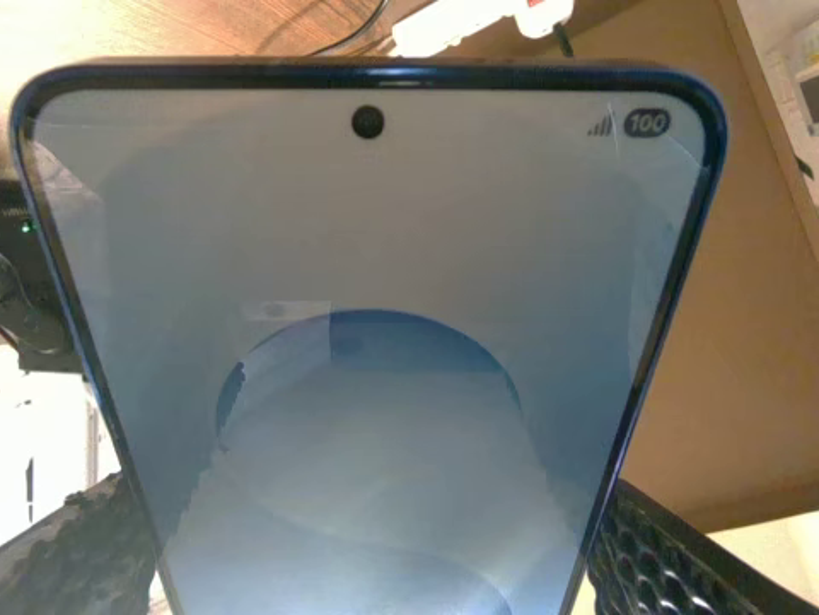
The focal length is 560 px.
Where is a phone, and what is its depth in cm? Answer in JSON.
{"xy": [369, 246], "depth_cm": 6.5}
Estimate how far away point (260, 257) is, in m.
0.07
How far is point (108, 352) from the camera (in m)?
0.07
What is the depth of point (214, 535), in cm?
8.7
